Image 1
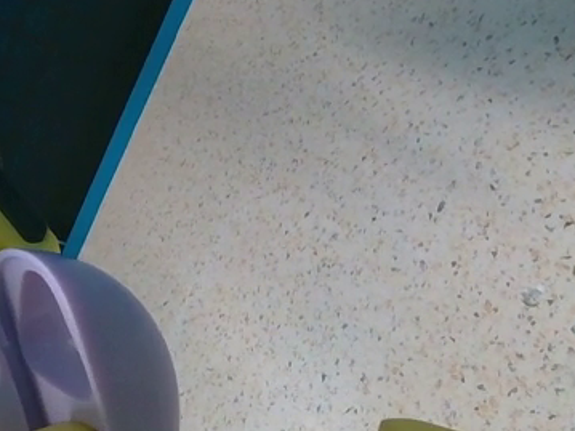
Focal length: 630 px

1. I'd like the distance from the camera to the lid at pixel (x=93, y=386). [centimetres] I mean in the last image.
7.8cm
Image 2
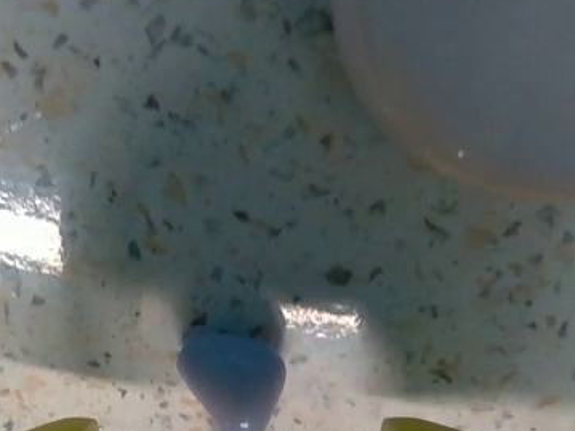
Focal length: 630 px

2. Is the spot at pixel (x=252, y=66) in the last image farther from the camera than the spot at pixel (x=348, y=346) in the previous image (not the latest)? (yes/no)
no
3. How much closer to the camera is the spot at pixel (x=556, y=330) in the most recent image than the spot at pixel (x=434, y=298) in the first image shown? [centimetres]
19.1cm
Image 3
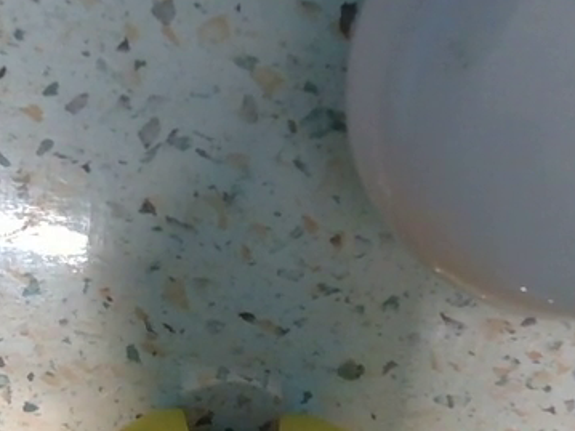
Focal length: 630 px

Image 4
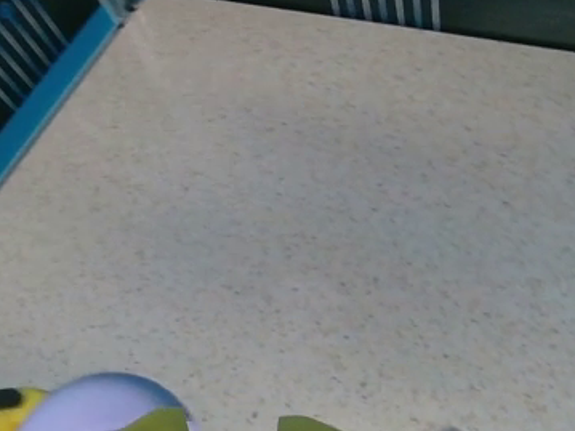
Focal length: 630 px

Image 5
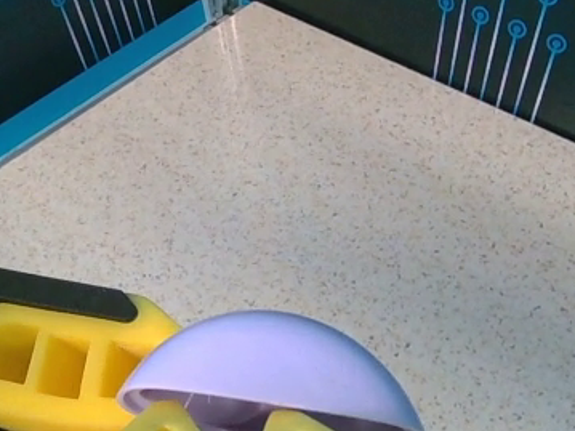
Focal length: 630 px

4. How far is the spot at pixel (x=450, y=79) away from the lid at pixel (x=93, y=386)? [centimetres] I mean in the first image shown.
27.9cm
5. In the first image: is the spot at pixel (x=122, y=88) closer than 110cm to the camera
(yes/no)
yes
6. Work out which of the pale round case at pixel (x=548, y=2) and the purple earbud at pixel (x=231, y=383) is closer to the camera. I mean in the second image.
the pale round case
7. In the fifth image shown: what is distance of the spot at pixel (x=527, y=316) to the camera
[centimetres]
48.7cm
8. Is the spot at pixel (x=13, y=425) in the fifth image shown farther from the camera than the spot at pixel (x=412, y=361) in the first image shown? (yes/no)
no
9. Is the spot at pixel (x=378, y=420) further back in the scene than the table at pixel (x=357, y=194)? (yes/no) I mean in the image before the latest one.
no
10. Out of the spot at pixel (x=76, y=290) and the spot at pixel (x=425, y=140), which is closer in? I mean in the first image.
the spot at pixel (x=76, y=290)
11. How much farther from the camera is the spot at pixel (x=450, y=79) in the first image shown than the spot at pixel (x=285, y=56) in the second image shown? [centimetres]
23.9cm
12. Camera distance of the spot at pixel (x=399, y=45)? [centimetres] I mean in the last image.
68.4cm
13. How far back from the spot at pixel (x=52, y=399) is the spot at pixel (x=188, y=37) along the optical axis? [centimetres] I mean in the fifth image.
67.2cm
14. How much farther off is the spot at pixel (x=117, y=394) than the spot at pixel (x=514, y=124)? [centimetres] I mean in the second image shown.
3.9cm
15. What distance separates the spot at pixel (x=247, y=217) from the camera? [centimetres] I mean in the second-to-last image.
57.5cm
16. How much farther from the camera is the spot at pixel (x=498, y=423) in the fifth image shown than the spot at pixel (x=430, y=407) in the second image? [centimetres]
33.2cm
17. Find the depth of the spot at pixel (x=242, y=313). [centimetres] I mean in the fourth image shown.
52.6cm
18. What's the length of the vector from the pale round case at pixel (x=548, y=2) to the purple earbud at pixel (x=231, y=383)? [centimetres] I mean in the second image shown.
6.3cm
